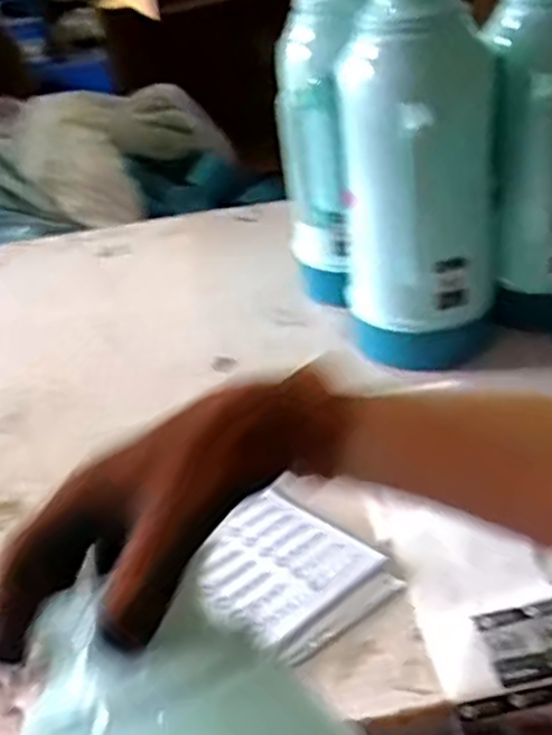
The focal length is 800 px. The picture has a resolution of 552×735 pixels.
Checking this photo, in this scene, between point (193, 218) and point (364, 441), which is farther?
point (193, 218)

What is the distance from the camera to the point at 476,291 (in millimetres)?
858

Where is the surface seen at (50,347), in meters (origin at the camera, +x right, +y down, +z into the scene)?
(-0.296, -0.026, 1.051)

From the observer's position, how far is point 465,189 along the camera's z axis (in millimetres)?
808

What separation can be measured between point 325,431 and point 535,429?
0.090 meters

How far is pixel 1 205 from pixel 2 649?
1.320 m

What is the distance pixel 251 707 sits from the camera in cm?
29.0

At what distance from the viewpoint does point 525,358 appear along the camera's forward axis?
0.872m

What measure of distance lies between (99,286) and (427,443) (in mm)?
924

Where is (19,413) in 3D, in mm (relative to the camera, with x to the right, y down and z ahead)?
(-290, 52, 903)

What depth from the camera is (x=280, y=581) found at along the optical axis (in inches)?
24.10

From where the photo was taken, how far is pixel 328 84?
82.6cm

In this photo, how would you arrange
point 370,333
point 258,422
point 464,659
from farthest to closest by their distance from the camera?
point 370,333 → point 464,659 → point 258,422

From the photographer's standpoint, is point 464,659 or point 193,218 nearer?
point 464,659

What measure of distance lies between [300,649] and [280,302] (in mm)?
604

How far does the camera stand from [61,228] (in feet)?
4.870

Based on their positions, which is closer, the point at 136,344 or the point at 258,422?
the point at 258,422

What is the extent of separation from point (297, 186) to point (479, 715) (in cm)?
64.2

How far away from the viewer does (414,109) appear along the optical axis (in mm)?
734

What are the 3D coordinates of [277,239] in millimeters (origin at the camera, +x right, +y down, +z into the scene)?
(2, -196, 1230)

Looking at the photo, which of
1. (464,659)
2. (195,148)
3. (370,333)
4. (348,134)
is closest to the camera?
(464,659)

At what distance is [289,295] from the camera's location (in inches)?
42.90

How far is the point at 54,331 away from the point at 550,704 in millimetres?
795
